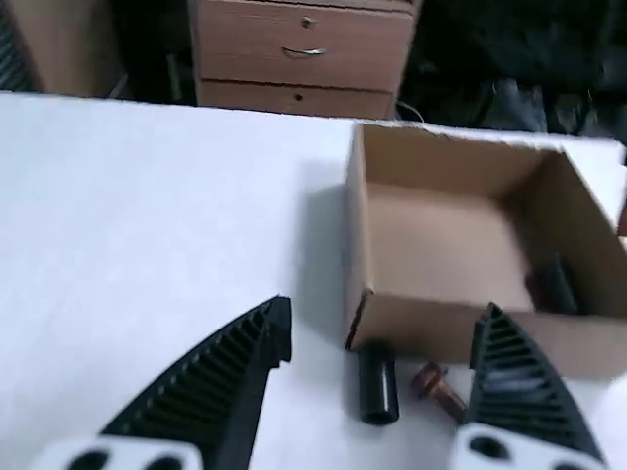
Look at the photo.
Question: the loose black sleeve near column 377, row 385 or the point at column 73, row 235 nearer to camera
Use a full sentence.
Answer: Measured from the camera, the closer of the loose black sleeve near column 377, row 385 and the point at column 73, row 235 is the loose black sleeve near column 377, row 385.

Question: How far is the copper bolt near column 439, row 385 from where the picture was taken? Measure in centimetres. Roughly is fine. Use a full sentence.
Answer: In camera coordinates, the copper bolt near column 439, row 385 has a depth of 22 cm.

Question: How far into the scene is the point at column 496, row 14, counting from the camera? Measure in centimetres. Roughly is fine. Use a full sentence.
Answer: The camera is separated from the point at column 496, row 14 by 127 cm.

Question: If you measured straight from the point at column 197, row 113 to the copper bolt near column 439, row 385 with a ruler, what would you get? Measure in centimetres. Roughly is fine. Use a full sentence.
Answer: The real-world distance between the point at column 197, row 113 and the copper bolt near column 439, row 385 is approximately 26 cm.

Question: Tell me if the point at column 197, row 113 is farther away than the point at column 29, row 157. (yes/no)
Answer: yes

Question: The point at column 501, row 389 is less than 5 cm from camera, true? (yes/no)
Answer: no

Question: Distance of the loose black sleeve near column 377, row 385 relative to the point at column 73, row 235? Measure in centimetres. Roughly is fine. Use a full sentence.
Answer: Measured in 3D, the distance from the point at column 73, row 235 to the loose black sleeve near column 377, row 385 is 18 cm.

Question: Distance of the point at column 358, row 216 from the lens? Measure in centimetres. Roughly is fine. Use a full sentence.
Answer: The point at column 358, row 216 is at a depth of 24 cm.

